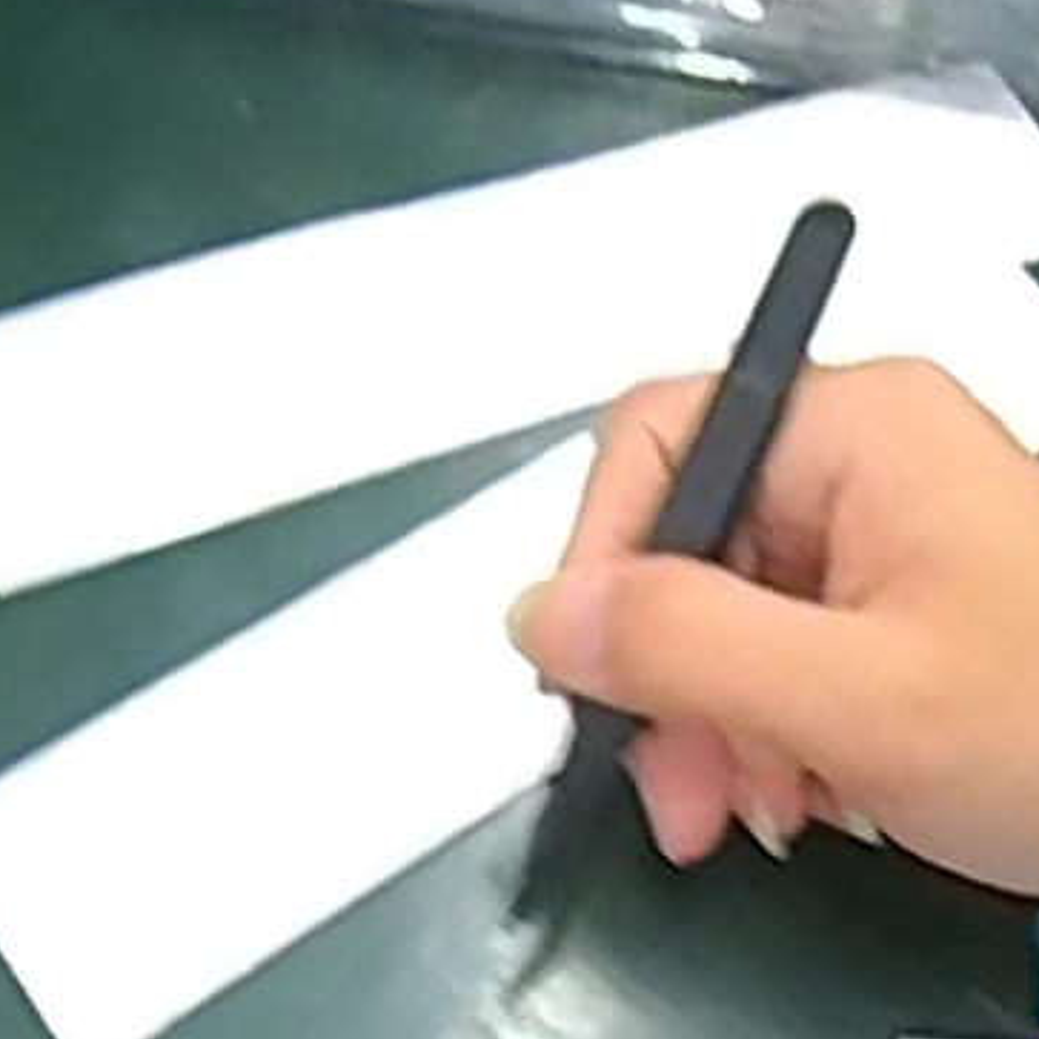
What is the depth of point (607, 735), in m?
0.294
